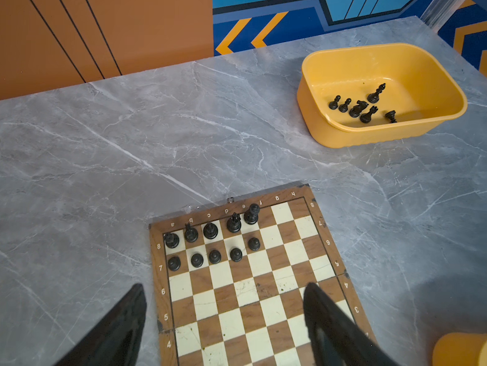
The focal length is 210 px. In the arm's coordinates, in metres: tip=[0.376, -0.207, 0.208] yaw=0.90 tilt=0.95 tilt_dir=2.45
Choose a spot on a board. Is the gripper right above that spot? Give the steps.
Board: pixel (231, 318)
Where the gripper would land: (218, 294)
Offset right in the picture ≈ 0.016 m
Offset up in the picture ≈ -0.023 m
Picture right, in the arm's axes = (cos(yaw), sin(yaw)) = (cos(0.90), sin(0.90)) = (0.622, 0.783)
Picture up, in the arm's axes = (-sin(yaw), cos(yaw)) = (-0.783, 0.622)
Move = offset right × picture right + offset up × picture up = 0.016 × (0.622, 0.783) + (-0.023) × (-0.783, 0.622) = (0.028, -0.002) m
Goal = tip + move = (0.376, -0.207) + (0.028, -0.002) = (0.404, -0.209) m
Length of the move = √(0.028² + (-0.002)²) = 0.028 m
Lined up (within 0.02 m)? 0.028 ≥ 0.02, so no
